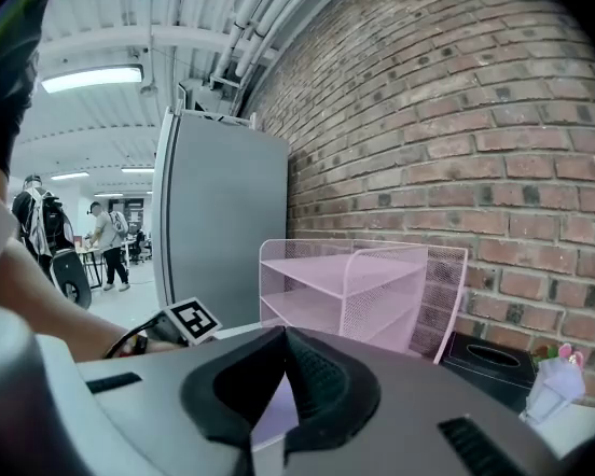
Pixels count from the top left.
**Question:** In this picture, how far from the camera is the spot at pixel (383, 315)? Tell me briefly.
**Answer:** Roughly 0.211 metres from the viewpoint.

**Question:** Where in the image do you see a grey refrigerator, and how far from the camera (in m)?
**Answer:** (213, 228), 0.562 metres

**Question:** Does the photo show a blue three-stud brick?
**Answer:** no

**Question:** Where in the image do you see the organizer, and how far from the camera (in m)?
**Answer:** (348, 288), 0.152 metres

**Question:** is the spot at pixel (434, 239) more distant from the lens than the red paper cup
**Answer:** I'd need a view that shows the red paper cup, and this one doesn't.

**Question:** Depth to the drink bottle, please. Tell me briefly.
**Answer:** I can't find the drink bottle in this picture.

